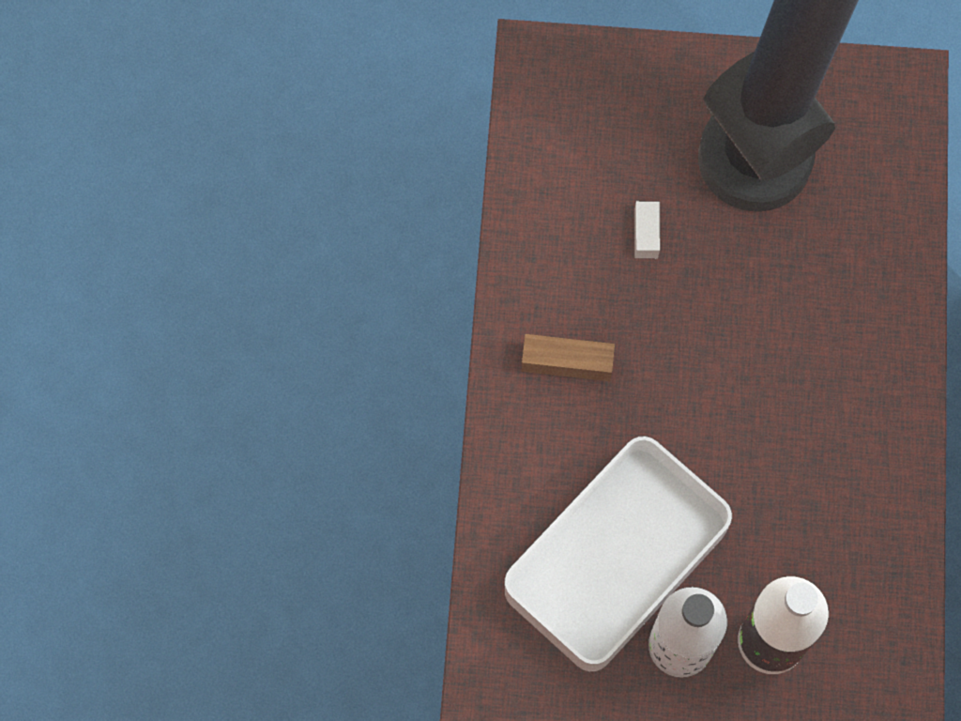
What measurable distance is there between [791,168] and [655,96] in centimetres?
20.0

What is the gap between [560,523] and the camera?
2.17m

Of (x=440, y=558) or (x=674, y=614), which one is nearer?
(x=674, y=614)

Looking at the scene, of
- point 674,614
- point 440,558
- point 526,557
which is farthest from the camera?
point 440,558

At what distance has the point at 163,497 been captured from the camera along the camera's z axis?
9.908 feet

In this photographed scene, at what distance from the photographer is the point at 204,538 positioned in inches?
118.13

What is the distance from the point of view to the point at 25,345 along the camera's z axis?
3093mm

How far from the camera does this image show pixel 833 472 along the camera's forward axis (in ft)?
7.27

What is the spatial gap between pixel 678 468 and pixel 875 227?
36.8 centimetres

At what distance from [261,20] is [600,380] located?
4.104 feet

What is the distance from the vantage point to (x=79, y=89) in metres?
3.23

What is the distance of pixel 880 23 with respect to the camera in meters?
3.26

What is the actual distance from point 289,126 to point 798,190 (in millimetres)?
1133

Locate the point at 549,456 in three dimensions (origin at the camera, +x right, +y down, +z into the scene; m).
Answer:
(0.074, 0.103, 2.221)

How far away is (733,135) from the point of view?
2.20 m

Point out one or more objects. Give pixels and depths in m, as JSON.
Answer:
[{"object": "bottle", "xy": [687, 632], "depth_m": 2.005}, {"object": "tray", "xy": [617, 553], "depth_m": 2.185}]

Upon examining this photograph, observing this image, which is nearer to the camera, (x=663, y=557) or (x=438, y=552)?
(x=663, y=557)

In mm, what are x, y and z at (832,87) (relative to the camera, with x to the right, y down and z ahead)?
(400, -309, 2359)
